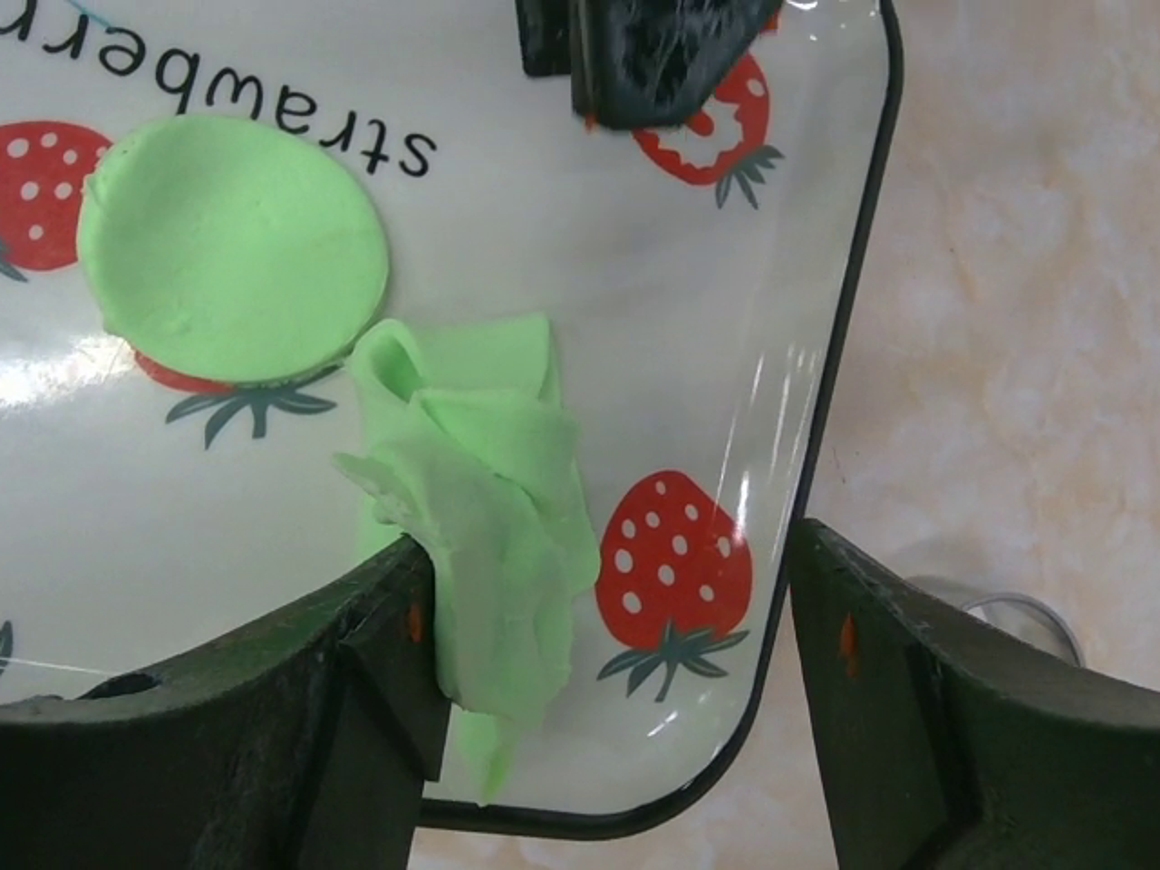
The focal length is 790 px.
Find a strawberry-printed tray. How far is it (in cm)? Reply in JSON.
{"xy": [116, 506], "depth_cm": 18.0}
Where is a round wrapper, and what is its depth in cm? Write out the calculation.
Location: (229, 227)
Edge pixels: (211, 379), (254, 124)
Size in pixels = sqrt((254 - 211)**2 + (379 - 124)**2) = 259 px
Real size ~ 6.2 cm
Distance = focal length * real size / size in pixels = 790 * 6.2 / 259 = 18.9 cm
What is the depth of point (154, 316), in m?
0.176
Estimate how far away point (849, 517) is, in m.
0.252
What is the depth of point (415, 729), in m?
0.120
